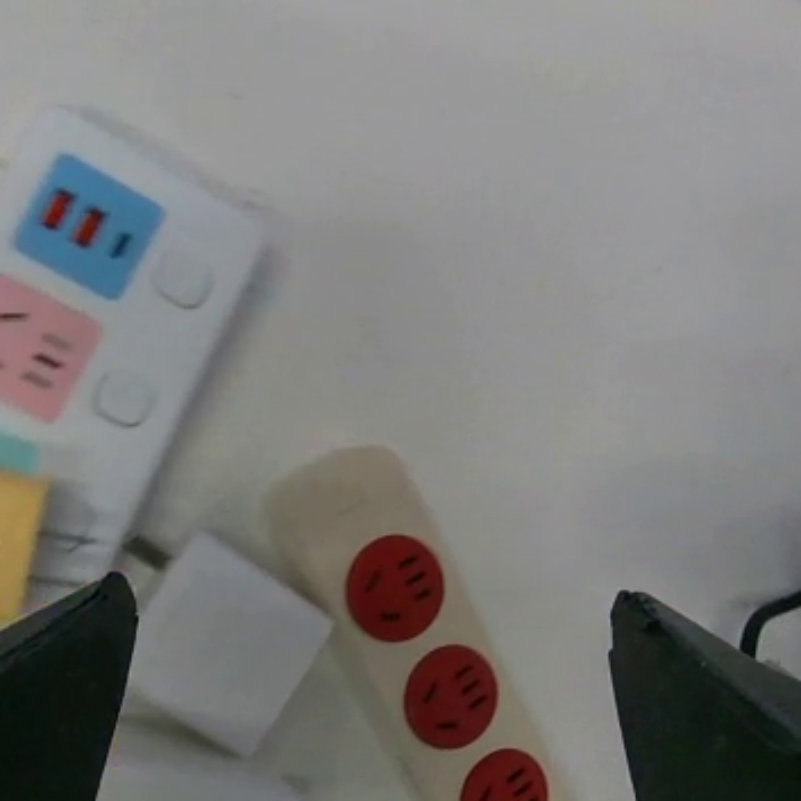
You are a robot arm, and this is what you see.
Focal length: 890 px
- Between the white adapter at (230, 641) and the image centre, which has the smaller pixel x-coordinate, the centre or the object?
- The object.
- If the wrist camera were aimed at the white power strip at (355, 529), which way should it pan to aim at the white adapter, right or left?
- Left.
